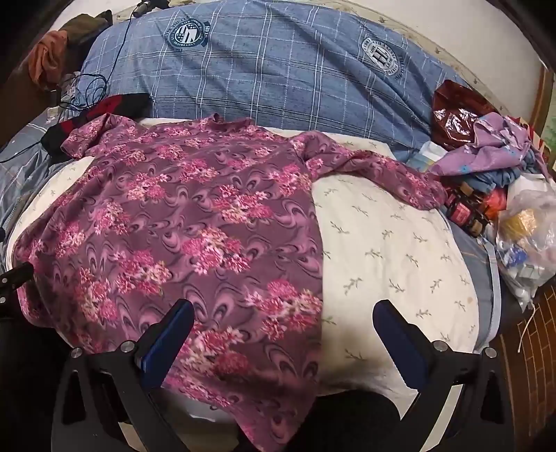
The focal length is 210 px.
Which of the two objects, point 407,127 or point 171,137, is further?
point 407,127

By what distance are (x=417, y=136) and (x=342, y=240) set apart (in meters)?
0.503

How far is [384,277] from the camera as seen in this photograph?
0.699 feet

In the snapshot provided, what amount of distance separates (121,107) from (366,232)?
2.093ft

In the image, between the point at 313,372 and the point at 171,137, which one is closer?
the point at 313,372

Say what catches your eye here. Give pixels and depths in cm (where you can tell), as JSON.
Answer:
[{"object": "blue plaid quilt", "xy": [278, 73], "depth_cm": 40.6}, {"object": "dark red bag", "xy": [455, 115]}, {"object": "cream cushion", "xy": [393, 250], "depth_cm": 23.8}, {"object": "lilac cloth", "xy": [493, 150]}]

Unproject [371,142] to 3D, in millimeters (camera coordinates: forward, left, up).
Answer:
(476, -234, 244)

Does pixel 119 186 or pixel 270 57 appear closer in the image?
pixel 119 186

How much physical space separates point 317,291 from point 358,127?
0.466m

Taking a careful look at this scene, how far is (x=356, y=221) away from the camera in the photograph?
0.260 m

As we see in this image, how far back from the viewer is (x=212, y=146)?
32.5 centimetres

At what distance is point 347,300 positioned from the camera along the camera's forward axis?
19.4 centimetres

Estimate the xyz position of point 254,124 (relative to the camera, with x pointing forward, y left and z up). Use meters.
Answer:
(0.420, 0.058, 0.246)

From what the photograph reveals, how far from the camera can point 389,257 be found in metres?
0.231

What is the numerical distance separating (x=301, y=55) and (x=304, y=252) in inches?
19.57

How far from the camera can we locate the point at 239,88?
42.4 centimetres

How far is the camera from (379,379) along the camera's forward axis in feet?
0.523

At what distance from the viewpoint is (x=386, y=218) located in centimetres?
27.5
